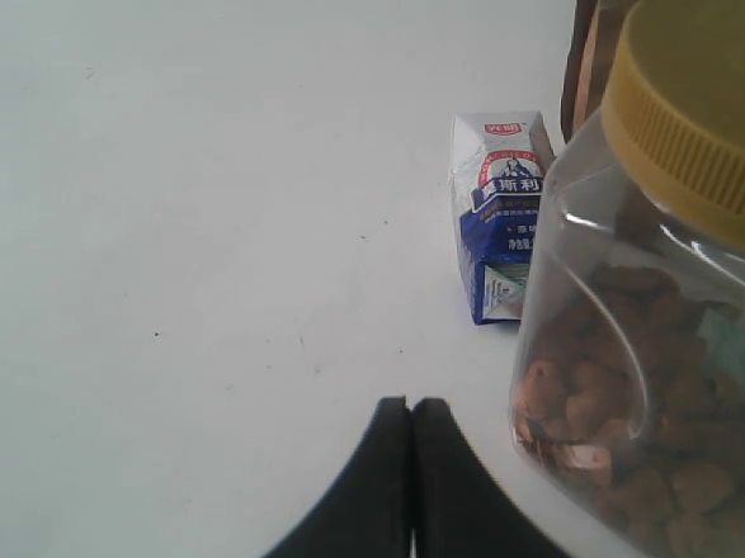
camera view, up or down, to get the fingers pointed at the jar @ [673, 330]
up

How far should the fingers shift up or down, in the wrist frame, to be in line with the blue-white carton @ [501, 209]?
0.8 cm up

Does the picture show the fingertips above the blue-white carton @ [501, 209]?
no

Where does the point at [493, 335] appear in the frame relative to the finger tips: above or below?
above

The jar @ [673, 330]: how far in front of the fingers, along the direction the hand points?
2.3 cm

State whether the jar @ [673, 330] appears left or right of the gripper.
right

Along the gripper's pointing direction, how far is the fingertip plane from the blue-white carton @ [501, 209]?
14.7 cm

